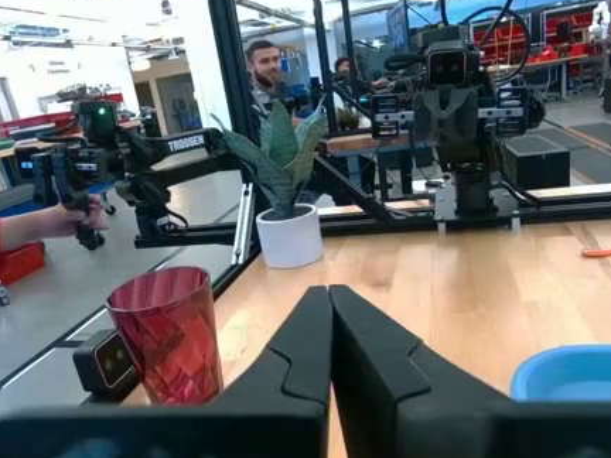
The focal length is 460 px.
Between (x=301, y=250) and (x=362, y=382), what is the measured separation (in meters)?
0.607

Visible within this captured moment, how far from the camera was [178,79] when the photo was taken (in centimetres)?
541.0

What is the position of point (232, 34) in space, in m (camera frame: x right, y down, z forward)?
(-0.119, -0.316, 0.741)

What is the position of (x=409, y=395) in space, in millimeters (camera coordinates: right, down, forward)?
(14, 23, 63)

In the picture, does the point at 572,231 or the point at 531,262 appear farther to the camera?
the point at 572,231

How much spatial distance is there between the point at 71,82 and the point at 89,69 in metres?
0.270

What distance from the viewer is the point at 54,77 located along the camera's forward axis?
5325 millimetres

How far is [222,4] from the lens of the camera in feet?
2.392

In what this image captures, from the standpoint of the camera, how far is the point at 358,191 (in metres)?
0.779

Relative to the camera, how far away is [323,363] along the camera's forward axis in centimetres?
6.6

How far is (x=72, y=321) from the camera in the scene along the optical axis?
299.1 cm

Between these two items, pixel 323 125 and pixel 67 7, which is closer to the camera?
pixel 323 125

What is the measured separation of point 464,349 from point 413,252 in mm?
260

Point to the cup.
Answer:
(169,331)

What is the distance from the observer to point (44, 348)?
2.682 m

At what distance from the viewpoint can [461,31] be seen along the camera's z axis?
24.14 inches

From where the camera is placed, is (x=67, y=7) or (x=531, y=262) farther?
(x=67, y=7)

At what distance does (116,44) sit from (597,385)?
6044 millimetres
